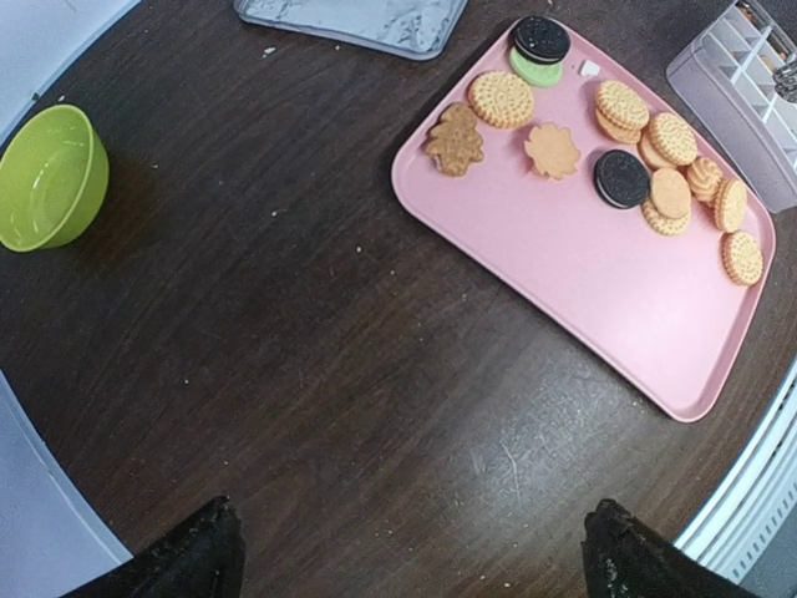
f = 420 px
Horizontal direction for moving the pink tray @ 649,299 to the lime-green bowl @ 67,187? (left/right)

left

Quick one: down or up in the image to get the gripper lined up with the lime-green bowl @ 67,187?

up

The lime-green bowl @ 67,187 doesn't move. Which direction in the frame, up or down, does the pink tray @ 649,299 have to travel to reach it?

up

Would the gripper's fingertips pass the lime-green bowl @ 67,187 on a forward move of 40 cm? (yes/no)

yes

